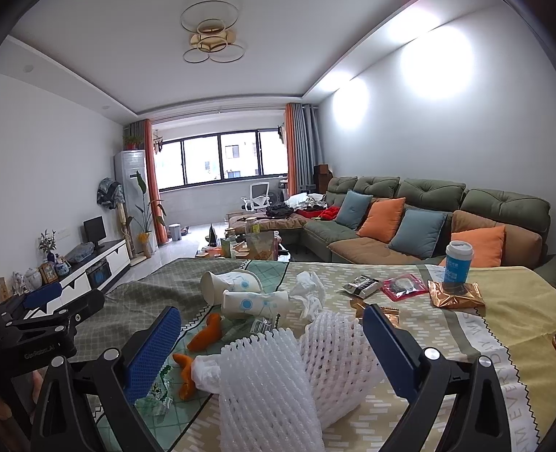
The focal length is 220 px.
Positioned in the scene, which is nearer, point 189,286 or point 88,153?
point 189,286

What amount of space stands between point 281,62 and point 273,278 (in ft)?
9.21

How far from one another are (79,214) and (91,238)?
0.33 meters

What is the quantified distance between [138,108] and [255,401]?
4.01 m

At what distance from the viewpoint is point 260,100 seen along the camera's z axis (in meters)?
3.37

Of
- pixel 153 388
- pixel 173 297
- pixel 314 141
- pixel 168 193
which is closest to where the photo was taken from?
pixel 153 388

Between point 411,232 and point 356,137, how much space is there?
73.25 inches

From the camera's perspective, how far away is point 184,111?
3.26 m

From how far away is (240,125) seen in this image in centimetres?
475.0

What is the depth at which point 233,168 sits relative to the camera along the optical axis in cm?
508.8

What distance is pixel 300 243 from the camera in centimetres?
256.4

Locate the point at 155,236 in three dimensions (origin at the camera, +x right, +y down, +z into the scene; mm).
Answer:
(-2024, 141, 3295)

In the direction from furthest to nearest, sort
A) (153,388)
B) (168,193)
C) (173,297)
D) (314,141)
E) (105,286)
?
(168,193) > (314,141) > (105,286) > (173,297) > (153,388)

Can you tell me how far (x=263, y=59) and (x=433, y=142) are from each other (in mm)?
2045

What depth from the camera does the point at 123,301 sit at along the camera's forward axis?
0.32 m

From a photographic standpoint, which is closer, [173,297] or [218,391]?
[218,391]

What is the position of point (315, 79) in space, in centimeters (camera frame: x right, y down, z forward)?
(57.0, -217.3, 275.4)

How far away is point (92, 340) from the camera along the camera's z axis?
0.20 m

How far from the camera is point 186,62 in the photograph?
188.2cm

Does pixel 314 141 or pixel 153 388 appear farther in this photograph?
pixel 314 141

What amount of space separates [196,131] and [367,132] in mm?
3756

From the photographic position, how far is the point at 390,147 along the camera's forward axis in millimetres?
2114

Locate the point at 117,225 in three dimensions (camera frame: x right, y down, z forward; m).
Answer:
(-2.419, -0.063, 2.738)
